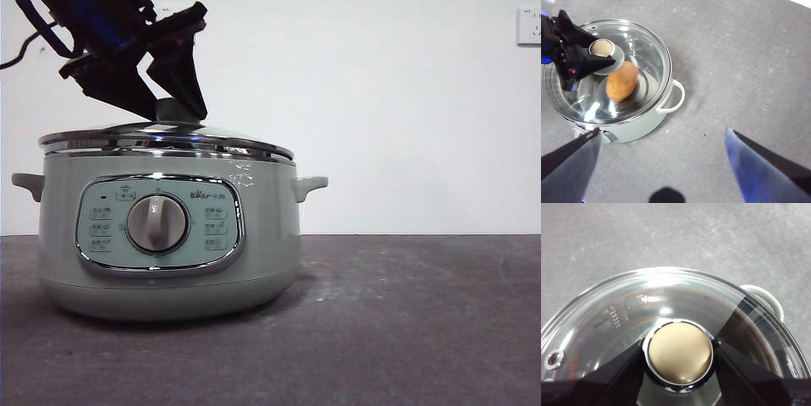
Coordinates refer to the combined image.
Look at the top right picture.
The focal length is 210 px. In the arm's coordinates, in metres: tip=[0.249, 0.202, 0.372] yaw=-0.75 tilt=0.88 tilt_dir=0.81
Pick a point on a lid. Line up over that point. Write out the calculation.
Lid: at (636, 50)
Going straight down, the gripper lands at: (658, 188)
Offset right in the image ~ -0.056 m
Offset up in the image ~ 0.269 m
Image right, in the arm's axes = (cos(yaw), sin(yaw)) = (cos(-0.75), sin(-0.75)) = (0.732, -0.682)
Image up, in the arm's axes = (-sin(yaw), cos(yaw)) = (0.682, 0.732)
Move = offset right * image right + offset up * image up = -0.056 * (0.732, -0.682) + 0.269 * (0.682, 0.732) = (0.142, 0.235) m
Target = tip + move = (0.249, 0.202) + (0.142, 0.235) = (0.391, 0.437) m
Length of the move = sqrt(0.142**2 + 0.235**2) = 0.275 m
Lined up already (within 0.02 m)? 0.275 >= 0.02, so no
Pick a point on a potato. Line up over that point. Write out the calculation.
Potato: at (622, 80)
Going straight down, the gripper lands at: (658, 188)
Offset right in the image ~ -0.079 m
Offset up in the image ~ 0.189 m
Image right, in the arm's axes = (cos(yaw), sin(yaw)) = (cos(-0.75), sin(-0.75)) = (0.732, -0.682)
Image up, in the arm's axes = (-sin(yaw), cos(yaw)) = (0.682, 0.732)
Move = offset right * image right + offset up * image up = -0.079 * (0.732, -0.682) + 0.189 * (0.682, 0.732) = (0.071, 0.192) m
Target = tip + move = (0.249, 0.202) + (0.071, 0.192) = (0.320, 0.394) m
Length of the move = sqrt(0.071**2 + 0.192**2) = 0.205 m
Lined up already (within 0.02 m)? 0.205 >= 0.02, so no
